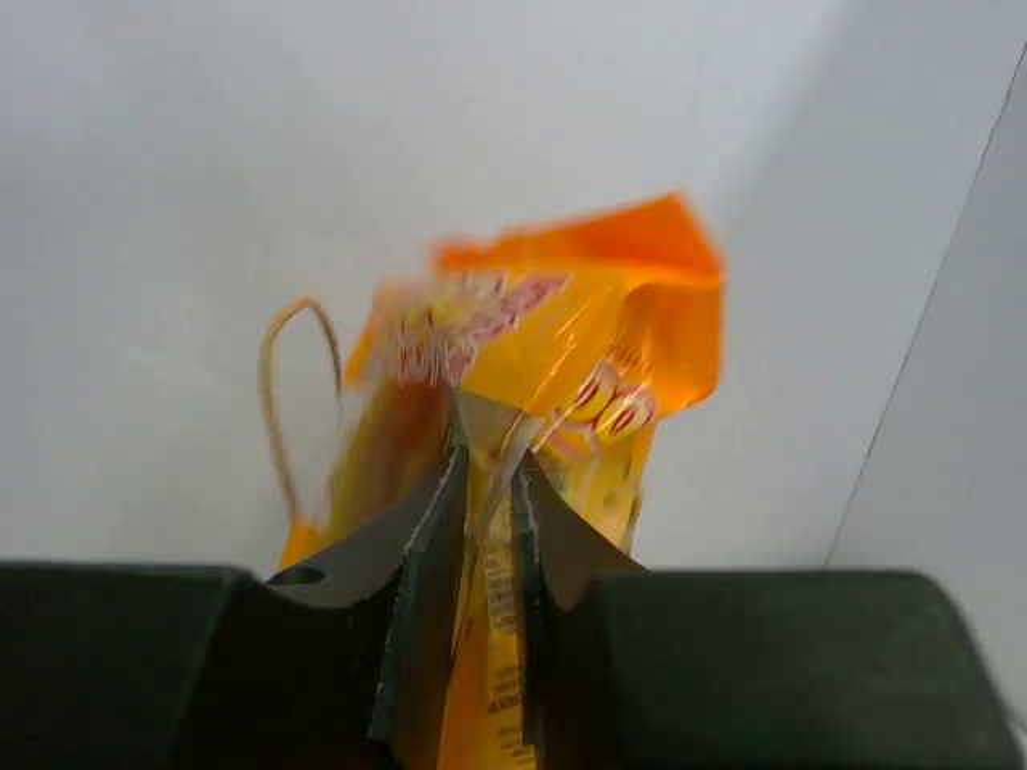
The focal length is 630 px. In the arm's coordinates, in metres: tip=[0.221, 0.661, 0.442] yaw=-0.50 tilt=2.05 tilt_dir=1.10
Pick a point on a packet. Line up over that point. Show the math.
Packet: pixel (551, 340)
Where the gripper would land: (487, 464)
Gap right in the image ≈ 0.012 m
Gap up in the image ≈ 0.002 m
Image right, in the arm's axes = (cos(yaw), sin(yaw)) = (cos(-0.50), sin(-0.50)) = (0.878, -0.479)
Image up, in the arm's axes = (-sin(yaw), cos(yaw)) = (0.479, 0.878)
Move = gap right * image right + gap up * image up = 0.012 * (0.878, -0.479) + 0.002 * (0.479, 0.878) = (0.011, -0.004) m
Target = tip + move = (0.221, 0.661) + (0.011, -0.004) = (0.232, 0.657) m
Length of the move = sqrt(0.011^2 + (-0.004)^2) = 0.012 m
Lined up to begin with (within 0.02 m)? 0.012 < 0.02, so yes
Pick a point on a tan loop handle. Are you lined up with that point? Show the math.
Tan loop handle: pixel (305, 303)
Where the gripper would land: (487, 464)
Gap right in the image ≈ -0.117 m
Gap up in the image ≈ 0.236 m
Image right, in the arm's axes = (cos(yaw), sin(yaw)) = (cos(-0.50), sin(-0.50)) = (0.878, -0.479)
Image up, in the arm's axes = (-sin(yaw), cos(yaw)) = (0.479, 0.878)
Move = gap right * image right + gap up * image up = -0.117 * (0.878, -0.479) + 0.236 * (0.479, 0.878) = (0.010, 0.263) m
Target = tip + move = (0.221, 0.661) + (0.010, 0.263) = (0.231, 0.924) m
Length of the move = sqrt(0.010^2 + 0.263^2) = 0.263 m
Lined up (within 0.02 m)? 0.263 >= 0.02, so no
